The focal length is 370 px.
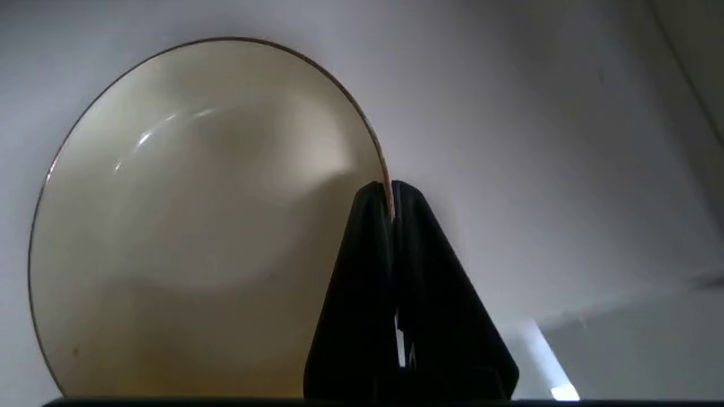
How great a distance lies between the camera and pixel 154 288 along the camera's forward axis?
162 mm

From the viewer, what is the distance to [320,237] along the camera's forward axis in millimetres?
154

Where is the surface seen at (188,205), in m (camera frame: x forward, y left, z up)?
(0.166, 0.077, -0.002)

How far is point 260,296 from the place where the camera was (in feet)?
0.52

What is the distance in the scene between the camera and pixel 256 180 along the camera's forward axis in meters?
0.16

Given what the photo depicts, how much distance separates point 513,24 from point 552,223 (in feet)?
0.29

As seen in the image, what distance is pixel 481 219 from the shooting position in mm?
153

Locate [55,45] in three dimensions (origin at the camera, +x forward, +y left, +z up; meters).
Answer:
(0.192, 0.158, 0.081)

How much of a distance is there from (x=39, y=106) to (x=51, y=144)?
0.071ft

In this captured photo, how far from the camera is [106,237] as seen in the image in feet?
0.53

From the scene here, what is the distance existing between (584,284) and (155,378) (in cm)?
17.9

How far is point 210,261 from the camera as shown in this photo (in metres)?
0.16

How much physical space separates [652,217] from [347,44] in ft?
0.50

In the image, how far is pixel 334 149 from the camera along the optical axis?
14.8cm

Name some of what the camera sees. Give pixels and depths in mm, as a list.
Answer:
- plate (204, 215): 165 mm
